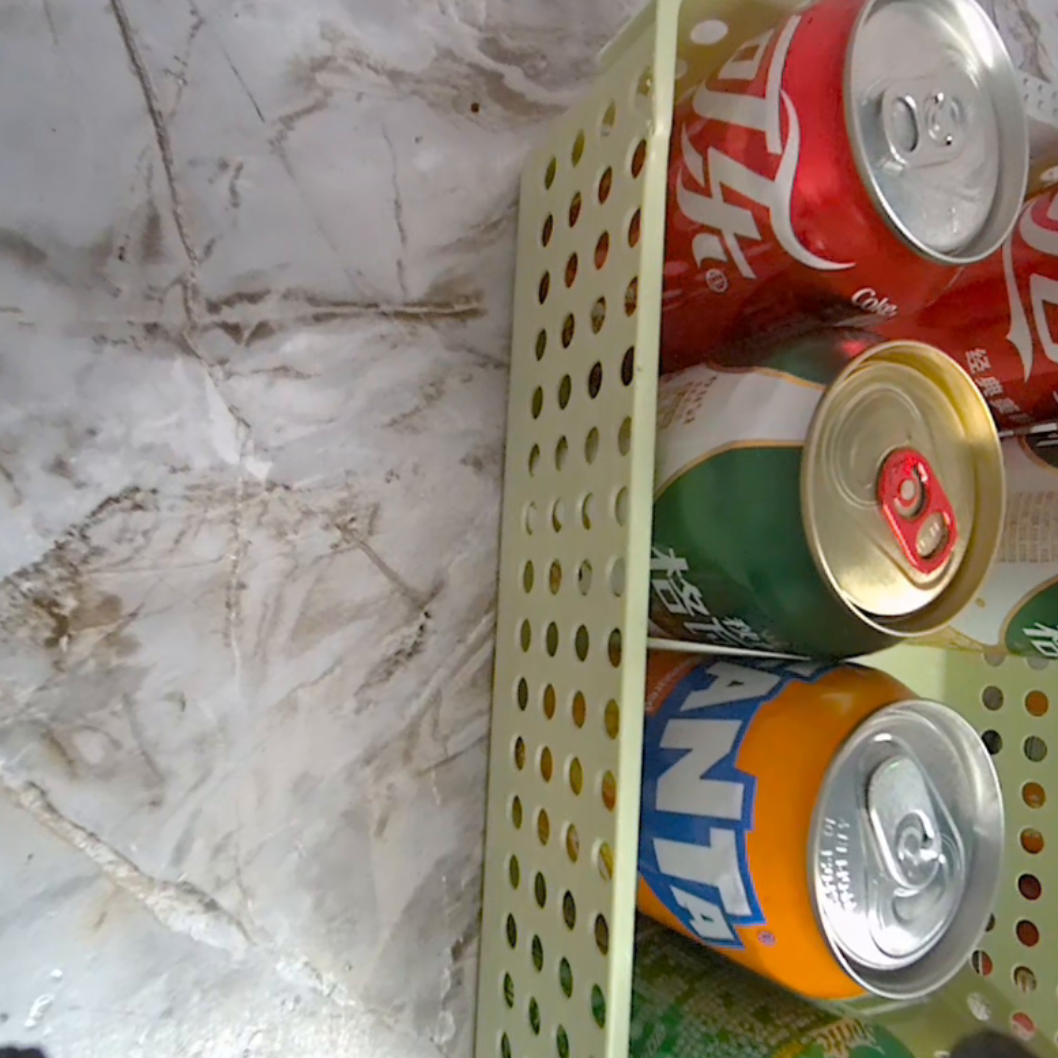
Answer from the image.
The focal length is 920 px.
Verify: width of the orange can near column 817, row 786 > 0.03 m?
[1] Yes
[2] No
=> [1] Yes
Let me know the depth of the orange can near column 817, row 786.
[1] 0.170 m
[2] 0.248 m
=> [1] 0.170 m
